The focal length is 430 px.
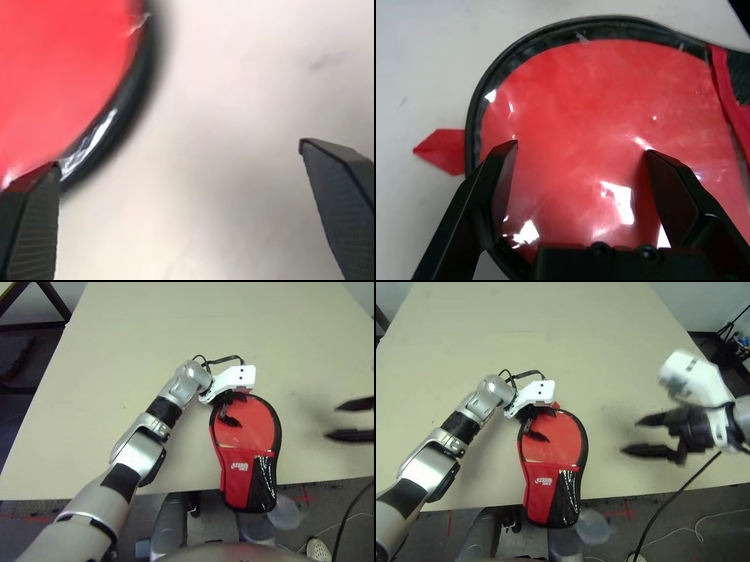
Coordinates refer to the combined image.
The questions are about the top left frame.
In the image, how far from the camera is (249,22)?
0.268 m

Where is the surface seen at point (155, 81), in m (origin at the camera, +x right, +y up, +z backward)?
(-0.020, 0.037, -0.273)

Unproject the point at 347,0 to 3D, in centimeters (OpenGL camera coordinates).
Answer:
(9.6, 8.4, -26.0)

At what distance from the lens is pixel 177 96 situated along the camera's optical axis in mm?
273

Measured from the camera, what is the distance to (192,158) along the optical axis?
0.893 feet

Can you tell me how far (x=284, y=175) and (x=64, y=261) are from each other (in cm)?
14.6

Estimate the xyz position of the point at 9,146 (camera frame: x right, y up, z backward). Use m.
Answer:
(-0.111, -0.004, -0.269)

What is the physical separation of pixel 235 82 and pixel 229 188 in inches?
2.58

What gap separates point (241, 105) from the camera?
0.269 m

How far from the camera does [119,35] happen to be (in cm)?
27.1

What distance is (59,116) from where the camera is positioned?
269mm

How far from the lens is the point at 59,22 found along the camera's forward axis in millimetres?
273

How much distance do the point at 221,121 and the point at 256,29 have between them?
0.061 m

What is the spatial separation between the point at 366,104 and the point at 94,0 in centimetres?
18.0

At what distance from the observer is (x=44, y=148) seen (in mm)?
268

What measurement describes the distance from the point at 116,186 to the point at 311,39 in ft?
0.496

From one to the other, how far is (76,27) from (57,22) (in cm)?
1.3

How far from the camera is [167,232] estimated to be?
269 mm
